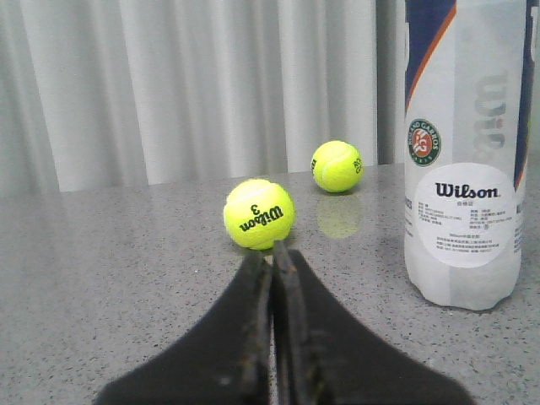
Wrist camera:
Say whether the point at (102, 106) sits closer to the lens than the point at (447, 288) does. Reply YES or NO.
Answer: NO
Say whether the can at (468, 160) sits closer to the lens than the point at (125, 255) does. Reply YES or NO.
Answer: YES
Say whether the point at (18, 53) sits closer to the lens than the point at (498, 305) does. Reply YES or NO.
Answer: NO
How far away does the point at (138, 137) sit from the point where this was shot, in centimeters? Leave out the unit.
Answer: 66.0
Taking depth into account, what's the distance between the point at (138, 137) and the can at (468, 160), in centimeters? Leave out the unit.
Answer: 53.0
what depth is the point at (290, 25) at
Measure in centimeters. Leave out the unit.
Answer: 60.6
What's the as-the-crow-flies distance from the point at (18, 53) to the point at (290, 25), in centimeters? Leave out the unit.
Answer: 40.8
